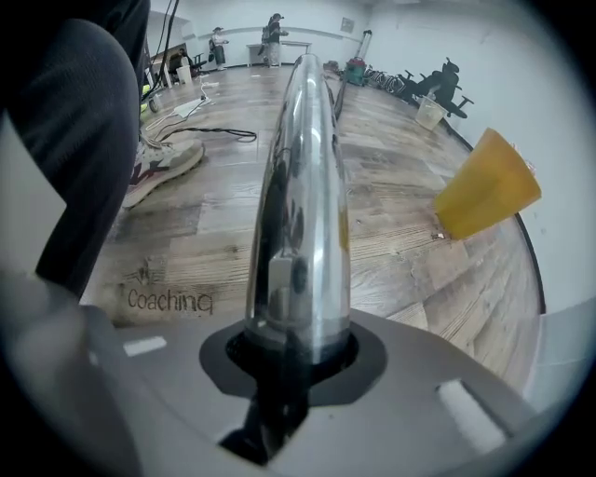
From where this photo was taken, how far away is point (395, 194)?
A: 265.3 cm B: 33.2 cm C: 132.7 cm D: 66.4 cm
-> B
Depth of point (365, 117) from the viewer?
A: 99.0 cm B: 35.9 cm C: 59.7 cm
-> C
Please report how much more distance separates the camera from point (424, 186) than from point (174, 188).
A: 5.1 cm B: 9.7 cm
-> B
